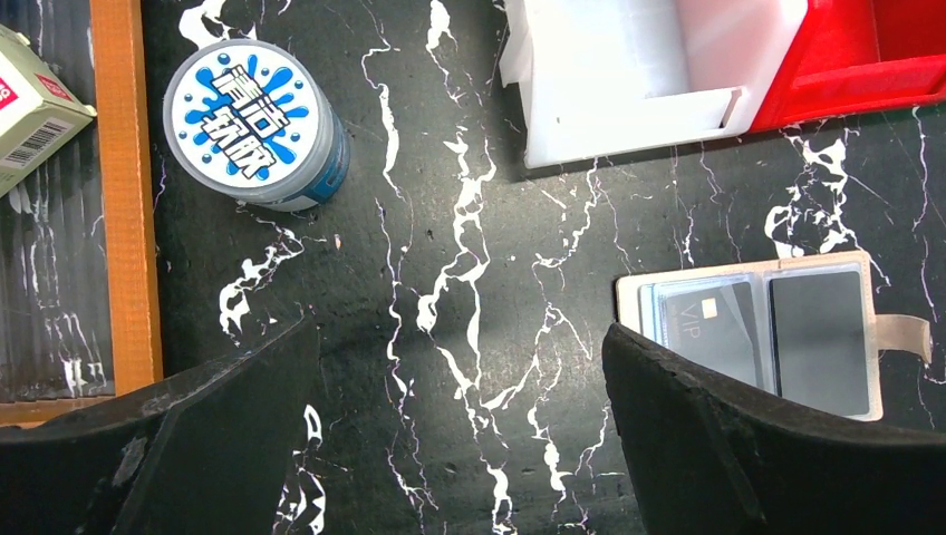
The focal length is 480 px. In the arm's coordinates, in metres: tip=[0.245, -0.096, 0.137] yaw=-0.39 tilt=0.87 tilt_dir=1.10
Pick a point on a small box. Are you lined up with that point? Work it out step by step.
Small box: at (28, 106)
Where the gripper would land, going straight down: (439, 302)
Offset right in the image ≈ -0.178 m
Offset up in the image ≈ 0.089 m
Image right, in the arm's axes = (cos(yaw), sin(yaw)) = (cos(-0.39), sin(-0.39)) = (0.925, -0.380)
Image up, in the arm's axes = (-sin(yaw), cos(yaw)) = (0.380, 0.925)
Move = offset right × image right + offset up × image up = -0.178 × (0.925, -0.380) + 0.089 × (0.380, 0.925) = (-0.131, 0.150) m
New position = tip + move = (0.245, -0.096) + (-0.131, 0.150) = (0.114, 0.054) m
Distance to move = √((-0.131)² + 0.150²) = 0.199 m
Lined up (within 0.02 m)? 0.199 ≥ 0.02, so no
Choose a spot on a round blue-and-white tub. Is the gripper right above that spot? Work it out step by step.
Round blue-and-white tub: at (254, 123)
Where the gripper would land, going straight down: (439, 302)
Offset right in the image ≈ -0.078 m
Offset up in the image ≈ 0.078 m
Image right, in the arm's axes = (cos(yaw), sin(yaw)) = (cos(-0.39), sin(-0.39)) = (0.925, -0.380)
Image up, in the arm's axes = (-sin(yaw), cos(yaw)) = (0.380, 0.925)
Move = offset right × image right + offset up × image up = -0.078 × (0.925, -0.380) + 0.078 × (0.380, 0.925) = (-0.043, 0.102) m
New position = tip + move = (0.245, -0.096) + (-0.043, 0.102) = (0.202, 0.006) m
Distance to move = √((-0.043)² + 0.102²) = 0.111 m
Lined up (within 0.02 m)? 0.111 ≥ 0.02, so no
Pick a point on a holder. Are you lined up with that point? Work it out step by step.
Holder: at (759, 334)
Where the gripper would land, going straight down: (439, 302)
Offset right in the image ≈ 0.190 m
Offset up in the image ≈ -0.020 m
Image right, in the arm's axes = (cos(yaw), sin(yaw)) = (cos(-0.39), sin(-0.39)) = (0.925, -0.380)
Image up, in the arm's axes = (-sin(yaw), cos(yaw)) = (0.380, 0.925)
Move = offset right × image right + offset up × image up = 0.190 × (0.925, -0.380) + (-0.020) × (0.380, 0.925) = (0.168, -0.091) m
New position = tip + move = (0.245, -0.096) + (0.168, -0.091) = (0.413, -0.187) m
Distance to move = √(0.168² + (-0.091)²) = 0.191 m
Lined up (within 0.02 m)? 0.191 ≥ 0.02, so no
